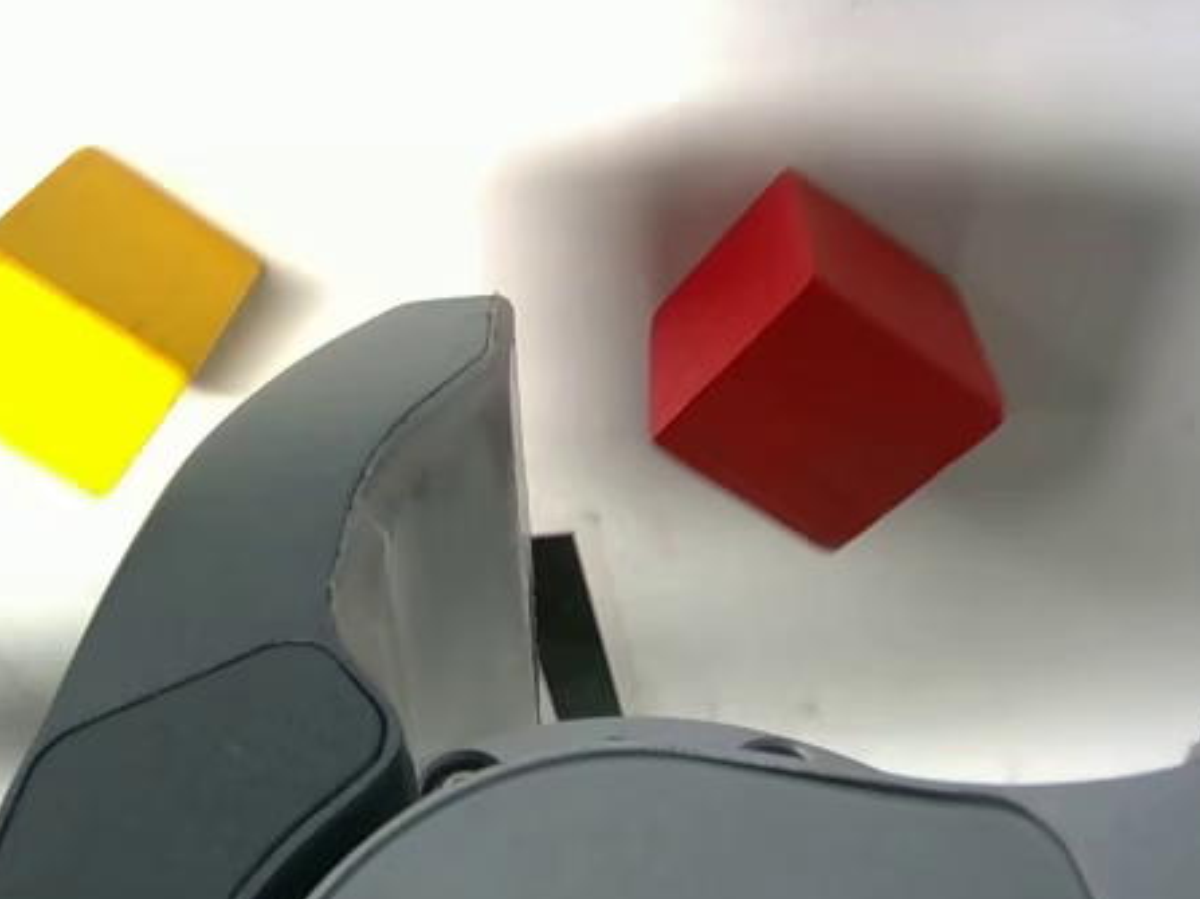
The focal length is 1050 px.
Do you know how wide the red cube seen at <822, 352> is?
Roughly 2.2 in
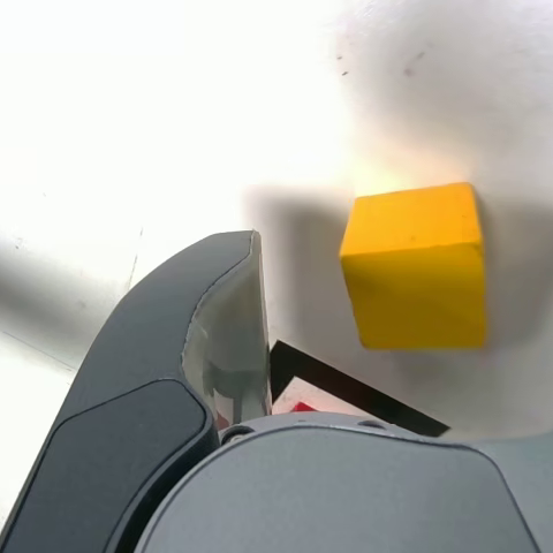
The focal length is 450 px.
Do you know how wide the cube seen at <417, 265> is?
Roughly 1.6 in
